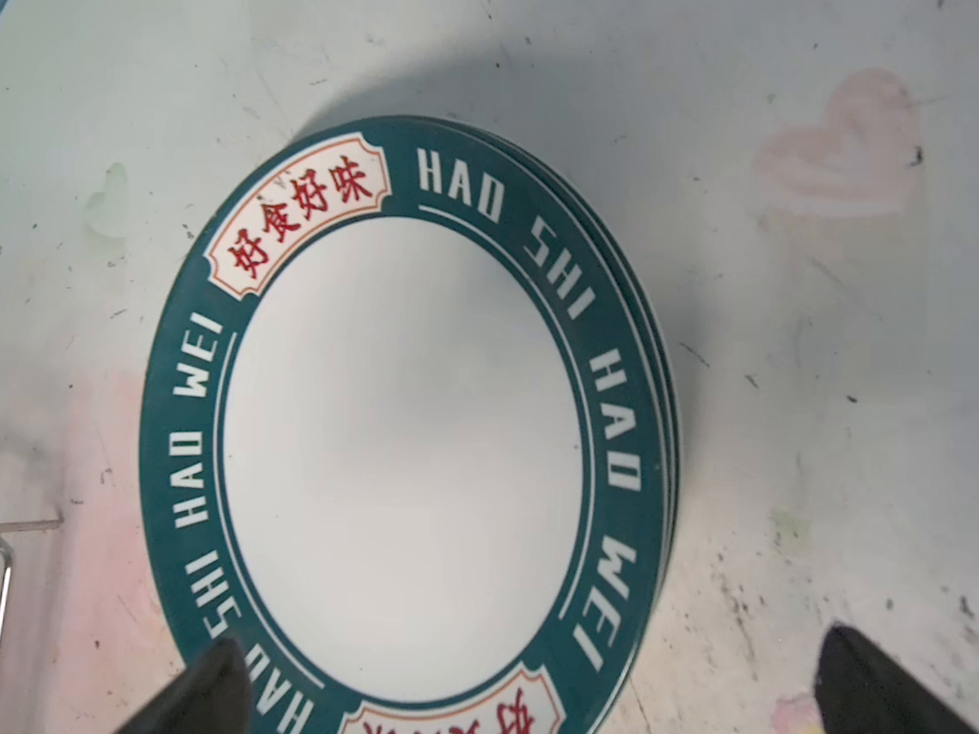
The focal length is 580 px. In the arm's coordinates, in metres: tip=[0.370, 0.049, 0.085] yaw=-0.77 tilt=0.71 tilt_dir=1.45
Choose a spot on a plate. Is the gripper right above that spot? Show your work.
Plate: at (413, 426)
Spot straight below the gripper: (611, 577)
Gap right in the image ≈ -0.070 m
Gap up in the image ≈ 0.029 m
Image right, in the arm's axes = (cos(yaw), sin(yaw)) = (cos(-0.77), sin(-0.77)) = (0.718, -0.696)
Image up, in the arm's axes = (-sin(yaw), cos(yaw)) = (0.696, 0.718)
Move = gap right × image right + gap up × image up = -0.070 × (0.718, -0.696) + 0.029 × (0.696, 0.718) = (-0.030, 0.070) m
Goal = tip + move = (0.370, 0.049) + (-0.030, 0.070) = (0.340, 0.119) m
Distance to move = √((-0.030)² + 0.070²) = 0.076 m
Lined up (within 0.02 m)? 0.076 ≥ 0.02, so no
